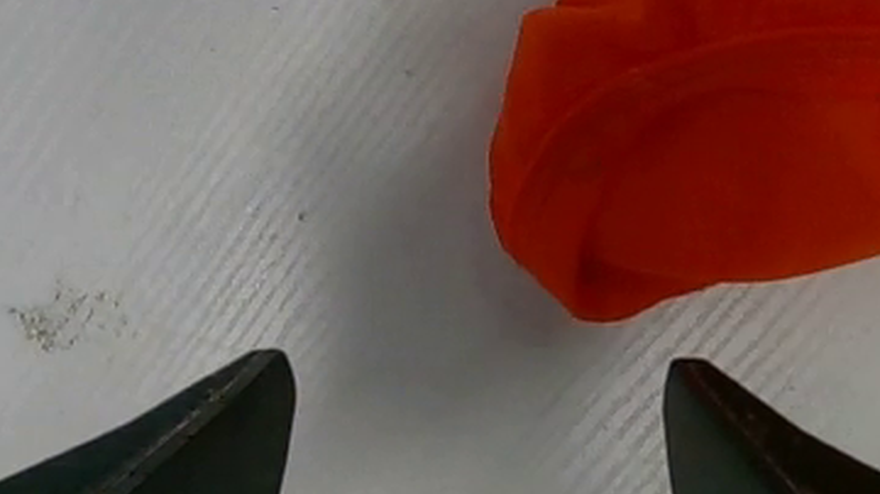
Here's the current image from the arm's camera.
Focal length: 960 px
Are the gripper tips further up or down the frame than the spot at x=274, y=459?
up
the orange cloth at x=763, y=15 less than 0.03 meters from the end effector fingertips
no
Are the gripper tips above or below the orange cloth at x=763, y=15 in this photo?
below
